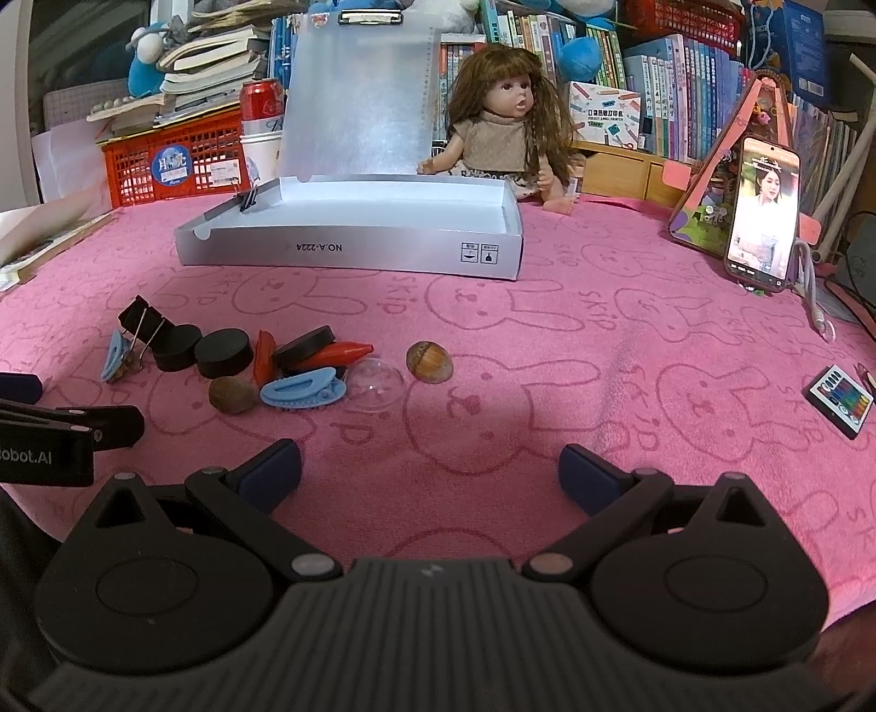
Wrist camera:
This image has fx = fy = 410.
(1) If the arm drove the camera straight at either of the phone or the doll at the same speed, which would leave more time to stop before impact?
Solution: The doll
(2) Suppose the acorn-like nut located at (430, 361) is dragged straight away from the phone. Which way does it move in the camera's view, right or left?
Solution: Left
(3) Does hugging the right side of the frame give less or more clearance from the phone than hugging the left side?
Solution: Less
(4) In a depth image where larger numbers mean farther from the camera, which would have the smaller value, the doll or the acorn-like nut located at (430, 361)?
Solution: The acorn-like nut
